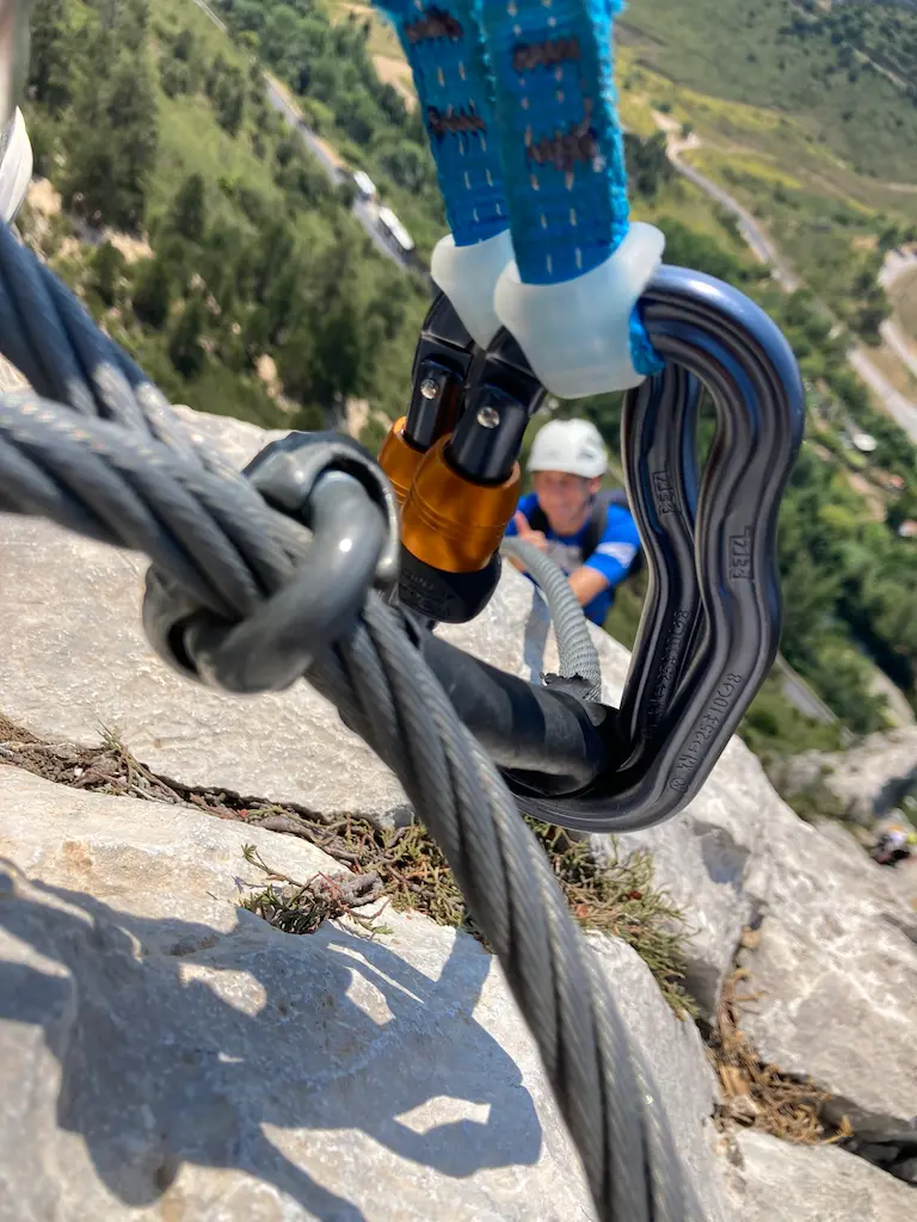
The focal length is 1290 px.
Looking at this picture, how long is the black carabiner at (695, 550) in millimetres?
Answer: The overall length of the black carabiner at (695, 550) works out to 122 millimeters.
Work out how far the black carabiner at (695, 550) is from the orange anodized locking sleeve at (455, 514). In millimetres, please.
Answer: Measured point to point, the black carabiner at (695, 550) and the orange anodized locking sleeve at (455, 514) are 56 millimeters apart.
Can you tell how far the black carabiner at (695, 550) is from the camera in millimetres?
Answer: The black carabiner at (695, 550) appears at a camera distance of 293 millimeters.
